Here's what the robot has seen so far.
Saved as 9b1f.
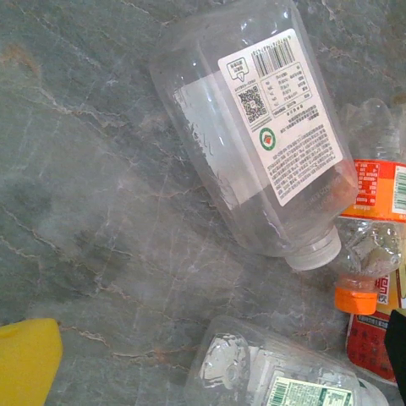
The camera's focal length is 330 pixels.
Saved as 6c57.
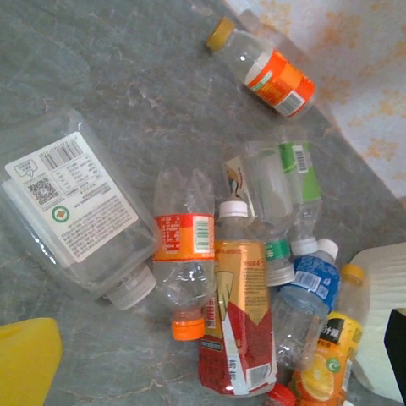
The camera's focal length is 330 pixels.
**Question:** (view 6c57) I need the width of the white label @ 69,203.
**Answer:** 5.9 centimeters

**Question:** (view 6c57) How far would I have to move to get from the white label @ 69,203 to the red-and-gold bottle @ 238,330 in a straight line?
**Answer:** 18.0 centimeters

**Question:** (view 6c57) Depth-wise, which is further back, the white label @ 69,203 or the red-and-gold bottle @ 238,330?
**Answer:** the red-and-gold bottle

